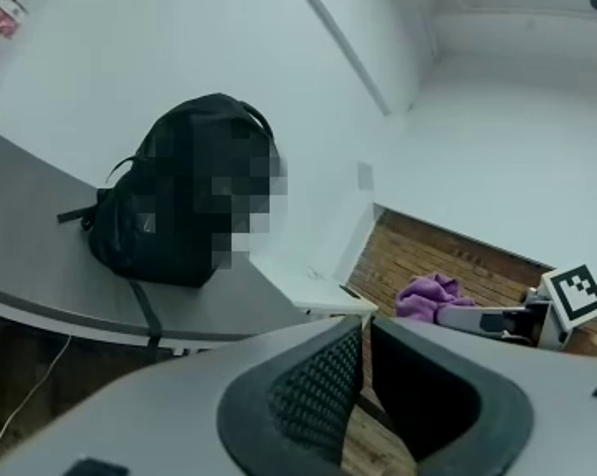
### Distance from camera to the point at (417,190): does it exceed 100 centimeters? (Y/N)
Y

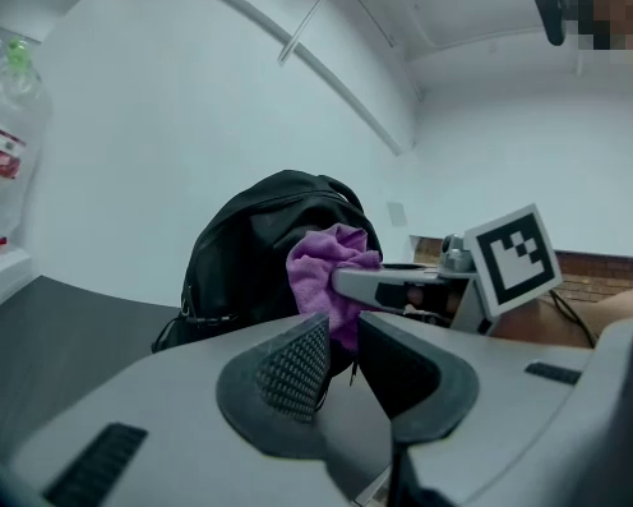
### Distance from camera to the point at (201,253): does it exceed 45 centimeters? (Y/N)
N

